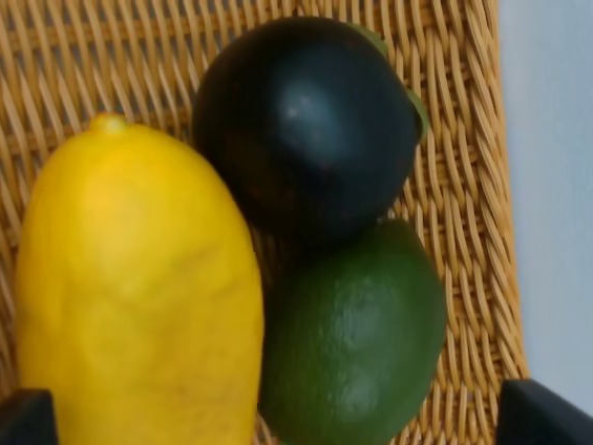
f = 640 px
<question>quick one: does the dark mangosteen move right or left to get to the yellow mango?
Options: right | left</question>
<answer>left</answer>
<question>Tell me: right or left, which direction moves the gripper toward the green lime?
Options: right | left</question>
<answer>right</answer>
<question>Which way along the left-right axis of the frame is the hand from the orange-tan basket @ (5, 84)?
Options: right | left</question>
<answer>right</answer>
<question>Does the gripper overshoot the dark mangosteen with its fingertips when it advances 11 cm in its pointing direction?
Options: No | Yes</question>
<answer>Yes</answer>
